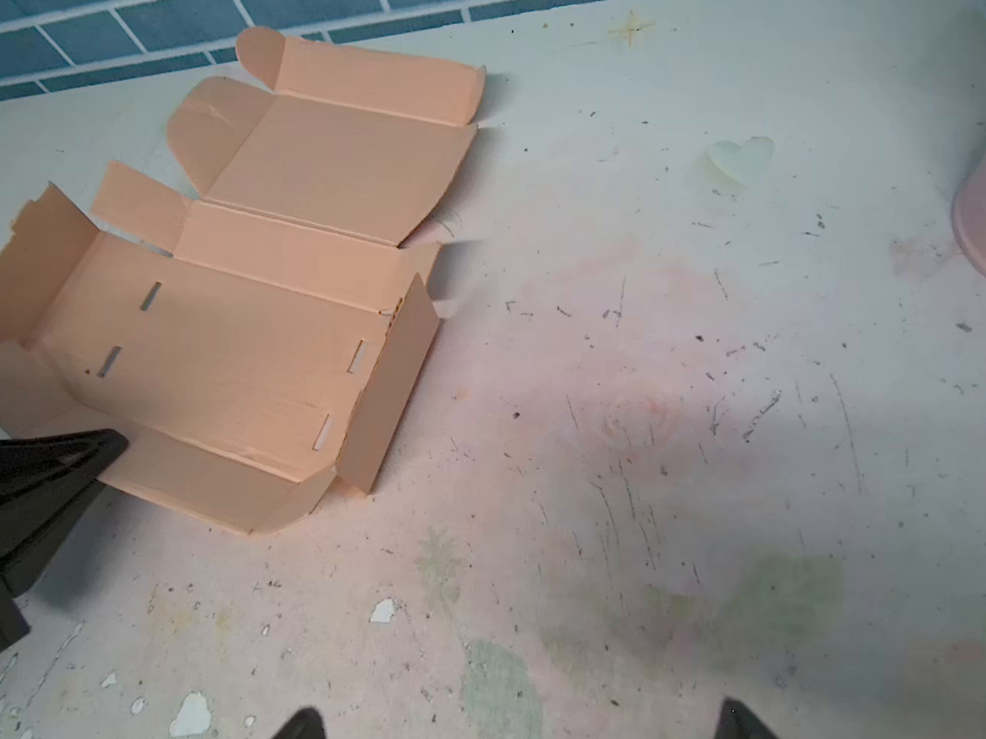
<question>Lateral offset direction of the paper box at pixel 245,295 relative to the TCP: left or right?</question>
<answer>Left</answer>
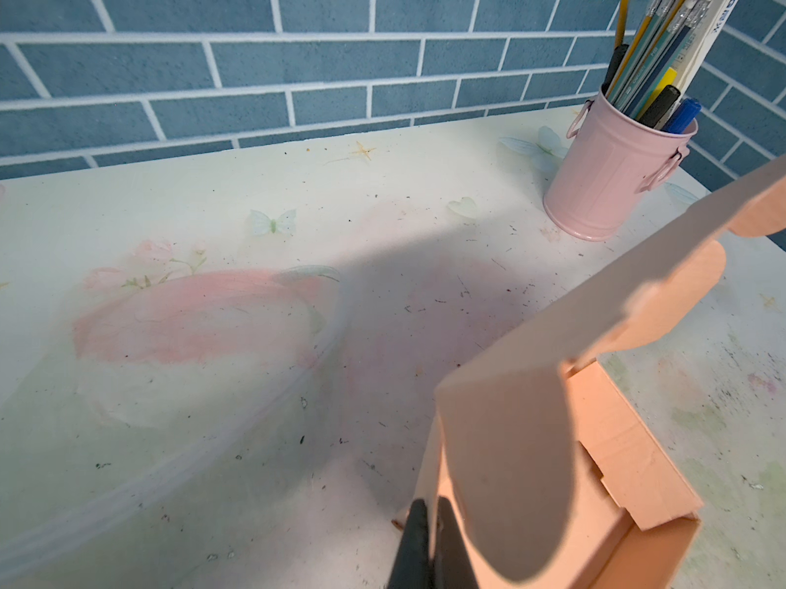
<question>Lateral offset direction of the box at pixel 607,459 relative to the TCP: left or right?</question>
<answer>Right</answer>
